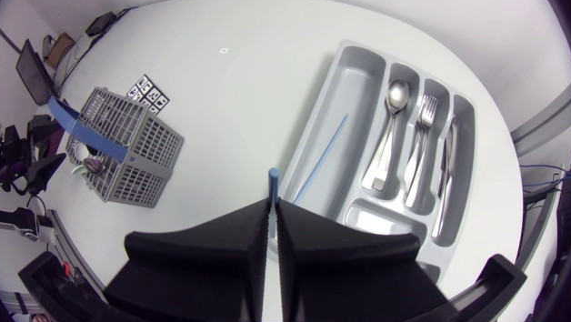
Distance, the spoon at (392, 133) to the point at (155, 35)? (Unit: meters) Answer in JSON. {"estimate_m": 0.67}
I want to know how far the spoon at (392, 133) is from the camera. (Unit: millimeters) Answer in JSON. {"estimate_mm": 302}
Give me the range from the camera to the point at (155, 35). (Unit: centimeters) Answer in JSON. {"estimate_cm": 45}
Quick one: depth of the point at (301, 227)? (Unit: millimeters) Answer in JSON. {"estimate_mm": 62}
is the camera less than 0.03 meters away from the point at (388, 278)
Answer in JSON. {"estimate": false}
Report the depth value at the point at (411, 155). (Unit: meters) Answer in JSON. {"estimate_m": 0.29}
